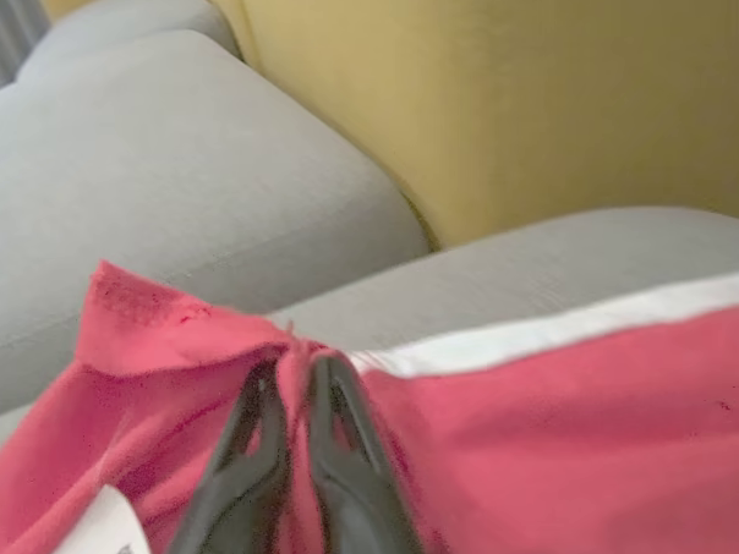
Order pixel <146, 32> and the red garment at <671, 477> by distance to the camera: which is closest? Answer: the red garment at <671, 477>
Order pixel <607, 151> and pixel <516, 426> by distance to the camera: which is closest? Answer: pixel <516, 426>
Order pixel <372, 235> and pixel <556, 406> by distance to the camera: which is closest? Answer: pixel <556, 406>
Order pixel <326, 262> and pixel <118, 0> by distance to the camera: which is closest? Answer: pixel <326, 262>
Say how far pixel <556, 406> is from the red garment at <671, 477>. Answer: about 3.2 centimetres
